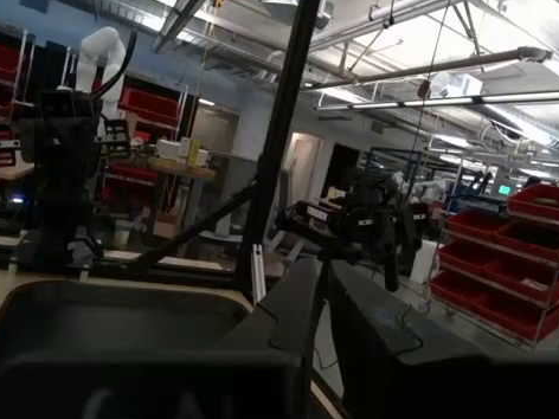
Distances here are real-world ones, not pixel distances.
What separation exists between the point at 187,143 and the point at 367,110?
3.134 metres

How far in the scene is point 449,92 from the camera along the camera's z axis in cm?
440.0

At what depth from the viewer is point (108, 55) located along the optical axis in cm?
209.7

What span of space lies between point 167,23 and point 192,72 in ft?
1.952

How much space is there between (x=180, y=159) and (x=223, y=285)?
1.500 metres

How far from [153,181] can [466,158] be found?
3582 mm

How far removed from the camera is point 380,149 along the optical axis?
472.8cm

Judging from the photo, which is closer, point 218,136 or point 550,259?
point 550,259

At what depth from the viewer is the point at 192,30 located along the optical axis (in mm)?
4517

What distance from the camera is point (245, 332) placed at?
2.56 inches

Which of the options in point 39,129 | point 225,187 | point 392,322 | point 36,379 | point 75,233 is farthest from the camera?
point 225,187

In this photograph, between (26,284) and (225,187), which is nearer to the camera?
(26,284)

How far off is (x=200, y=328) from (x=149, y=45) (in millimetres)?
4759

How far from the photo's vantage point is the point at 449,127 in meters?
4.732

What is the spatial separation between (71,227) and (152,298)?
202 millimetres

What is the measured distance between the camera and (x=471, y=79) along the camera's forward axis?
432.7 centimetres

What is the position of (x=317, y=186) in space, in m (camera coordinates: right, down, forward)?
(0.457, -0.270, 4.524)

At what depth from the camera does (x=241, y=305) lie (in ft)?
2.224

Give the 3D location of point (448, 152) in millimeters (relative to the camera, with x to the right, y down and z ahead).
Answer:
(2060, -699, 4601)

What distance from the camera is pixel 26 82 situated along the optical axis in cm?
353.1

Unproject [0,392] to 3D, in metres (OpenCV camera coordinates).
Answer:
(-0.025, 0.016, 0.034)

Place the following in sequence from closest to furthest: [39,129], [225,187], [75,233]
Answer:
[39,129]
[75,233]
[225,187]

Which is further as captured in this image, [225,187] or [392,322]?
[225,187]
